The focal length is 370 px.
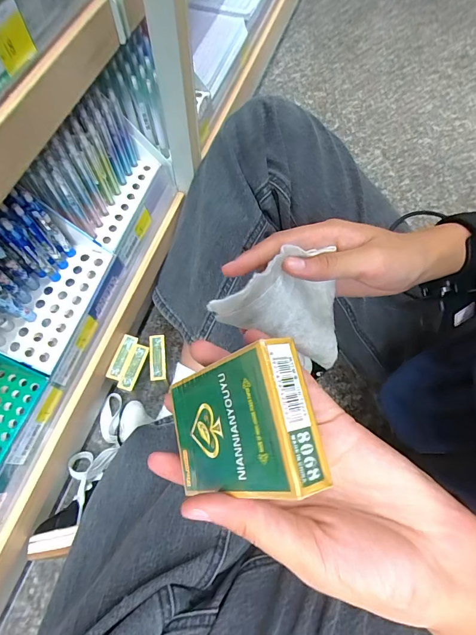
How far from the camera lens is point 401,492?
6.44 inches

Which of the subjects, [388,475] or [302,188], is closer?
[388,475]

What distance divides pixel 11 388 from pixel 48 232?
0.163m

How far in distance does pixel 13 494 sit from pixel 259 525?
328mm

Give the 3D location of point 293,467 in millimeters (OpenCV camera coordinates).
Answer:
(20, 54, 133)

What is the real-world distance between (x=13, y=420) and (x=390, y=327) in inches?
16.20

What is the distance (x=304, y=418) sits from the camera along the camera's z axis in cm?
14.3

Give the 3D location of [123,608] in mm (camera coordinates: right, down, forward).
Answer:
(-83, 212, 269)

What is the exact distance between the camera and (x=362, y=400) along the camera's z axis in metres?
0.535

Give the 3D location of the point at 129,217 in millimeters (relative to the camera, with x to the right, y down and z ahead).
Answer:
(-135, -125, 460)

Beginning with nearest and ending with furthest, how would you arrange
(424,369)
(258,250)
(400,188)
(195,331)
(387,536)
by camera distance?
1. (387,536)
2. (258,250)
3. (424,369)
4. (195,331)
5. (400,188)

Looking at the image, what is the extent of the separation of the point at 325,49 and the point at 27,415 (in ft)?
3.087

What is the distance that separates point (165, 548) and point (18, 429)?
181 millimetres

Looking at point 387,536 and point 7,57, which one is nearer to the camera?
point 387,536

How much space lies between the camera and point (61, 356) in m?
0.386

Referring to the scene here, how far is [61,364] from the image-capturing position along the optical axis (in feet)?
1.260

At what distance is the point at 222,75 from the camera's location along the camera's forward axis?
582 millimetres

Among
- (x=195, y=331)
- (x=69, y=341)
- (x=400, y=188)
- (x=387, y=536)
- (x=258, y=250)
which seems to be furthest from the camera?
(x=400, y=188)

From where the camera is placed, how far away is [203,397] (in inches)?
7.13

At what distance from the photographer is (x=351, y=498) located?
0.170m

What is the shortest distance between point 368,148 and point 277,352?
0.715m

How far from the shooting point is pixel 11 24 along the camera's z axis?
263 millimetres

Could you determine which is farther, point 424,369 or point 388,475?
point 424,369
